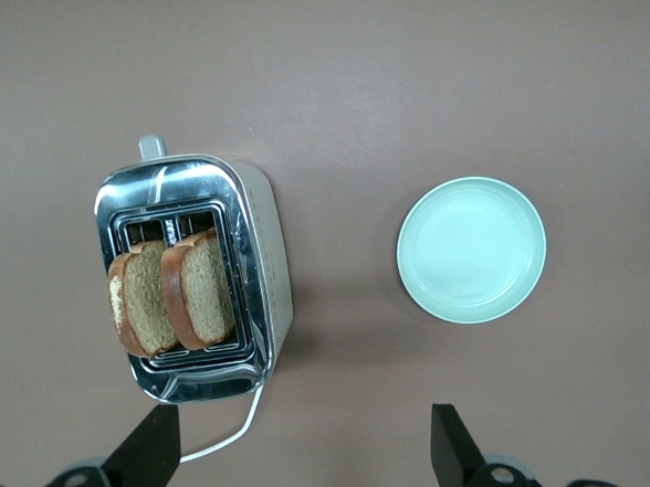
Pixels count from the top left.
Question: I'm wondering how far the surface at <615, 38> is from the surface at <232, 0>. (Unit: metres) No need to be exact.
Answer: about 0.49m

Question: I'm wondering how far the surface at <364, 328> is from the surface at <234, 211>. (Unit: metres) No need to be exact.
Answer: about 0.29m

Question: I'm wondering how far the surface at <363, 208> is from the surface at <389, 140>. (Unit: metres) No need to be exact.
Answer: about 0.10m

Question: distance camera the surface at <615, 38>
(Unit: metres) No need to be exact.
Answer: about 0.54m

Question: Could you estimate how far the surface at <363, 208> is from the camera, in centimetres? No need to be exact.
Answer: about 59cm

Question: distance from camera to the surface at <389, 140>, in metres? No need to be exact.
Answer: about 0.57m

